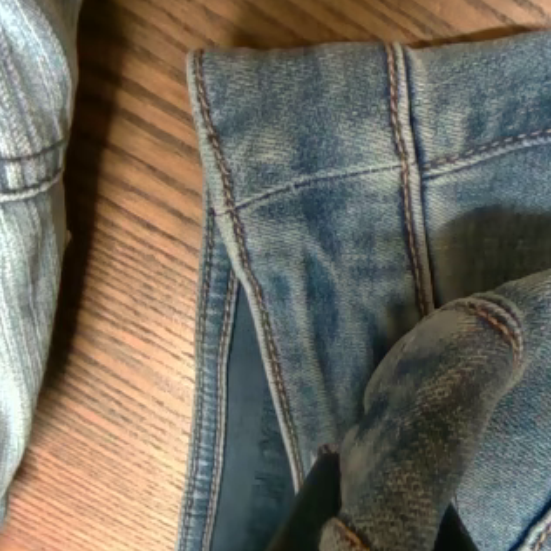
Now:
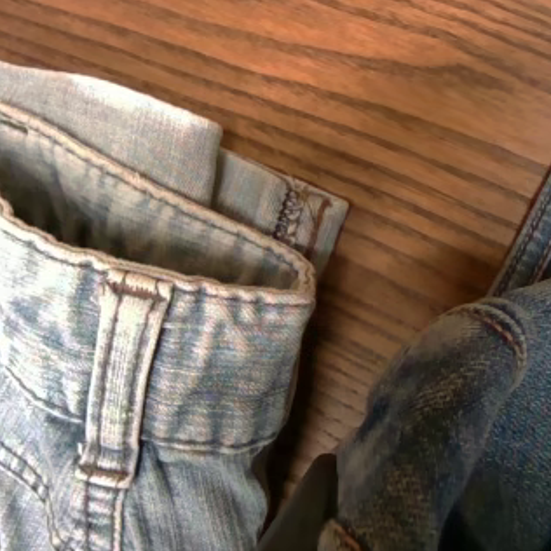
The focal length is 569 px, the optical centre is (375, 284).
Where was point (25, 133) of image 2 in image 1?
out of view
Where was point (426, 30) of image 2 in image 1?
out of view
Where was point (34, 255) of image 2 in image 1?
out of view
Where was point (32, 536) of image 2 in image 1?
out of view
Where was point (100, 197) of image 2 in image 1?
out of view
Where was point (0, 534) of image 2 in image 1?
out of view
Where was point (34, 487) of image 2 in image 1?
out of view
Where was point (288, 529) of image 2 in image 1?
on the gripper
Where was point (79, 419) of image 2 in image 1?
out of view
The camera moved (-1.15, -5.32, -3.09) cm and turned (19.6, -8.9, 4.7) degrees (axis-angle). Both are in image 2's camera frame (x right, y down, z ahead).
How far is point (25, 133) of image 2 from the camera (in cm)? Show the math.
Same point in image 1: out of view, so can't triangulate
Depth: about 15.5 cm
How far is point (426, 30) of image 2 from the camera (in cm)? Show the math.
Same point in image 1: out of view, so can't triangulate
Depth: about 15.3 cm
